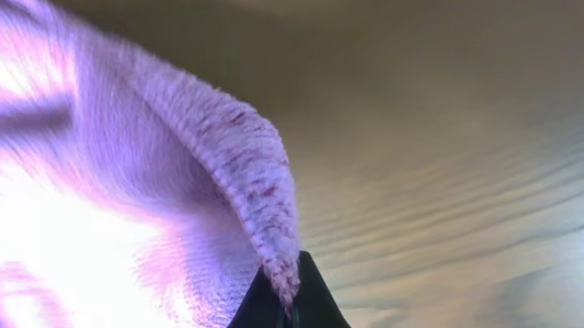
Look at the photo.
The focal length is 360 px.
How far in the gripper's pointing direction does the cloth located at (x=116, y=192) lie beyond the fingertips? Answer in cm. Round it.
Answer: 8
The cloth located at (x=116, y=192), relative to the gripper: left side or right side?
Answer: left
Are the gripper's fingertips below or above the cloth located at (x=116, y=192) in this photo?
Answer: below
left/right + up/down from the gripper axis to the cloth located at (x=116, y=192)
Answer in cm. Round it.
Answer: left by 8, then down by 2
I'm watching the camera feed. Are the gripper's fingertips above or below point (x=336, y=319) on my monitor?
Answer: above
